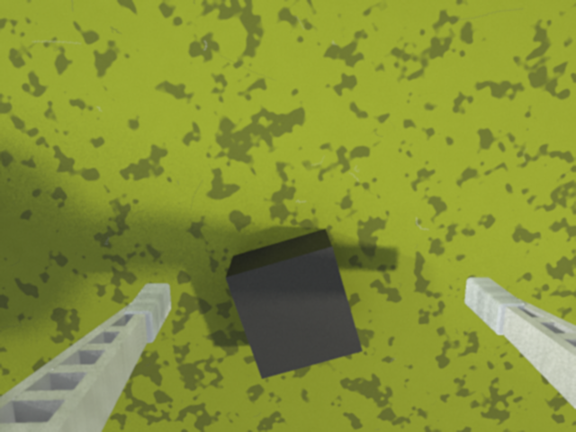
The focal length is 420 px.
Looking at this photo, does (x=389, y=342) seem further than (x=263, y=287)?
Yes

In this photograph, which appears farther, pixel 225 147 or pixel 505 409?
pixel 505 409

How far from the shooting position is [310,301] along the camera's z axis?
13.5cm

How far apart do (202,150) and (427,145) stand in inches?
3.05

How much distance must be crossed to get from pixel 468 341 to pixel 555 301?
0.036m

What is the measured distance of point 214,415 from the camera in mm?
170

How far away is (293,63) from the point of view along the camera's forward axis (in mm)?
139

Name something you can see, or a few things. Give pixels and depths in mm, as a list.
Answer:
- block (292, 304): 136 mm

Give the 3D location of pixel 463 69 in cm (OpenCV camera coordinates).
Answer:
(5.8, -4.9, 14.0)

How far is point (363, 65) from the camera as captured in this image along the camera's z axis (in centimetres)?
13.9

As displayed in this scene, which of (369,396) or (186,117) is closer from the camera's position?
(186,117)

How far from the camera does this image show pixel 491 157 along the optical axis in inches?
5.79

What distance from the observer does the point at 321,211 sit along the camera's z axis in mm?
151

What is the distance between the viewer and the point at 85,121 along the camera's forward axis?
0.467 feet

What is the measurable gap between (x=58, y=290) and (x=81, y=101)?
0.069 meters

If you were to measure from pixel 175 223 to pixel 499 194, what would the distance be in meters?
0.116

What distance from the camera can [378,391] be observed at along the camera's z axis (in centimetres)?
16.8

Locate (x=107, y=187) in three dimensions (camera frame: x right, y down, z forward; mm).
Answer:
(-63, -10, 148)
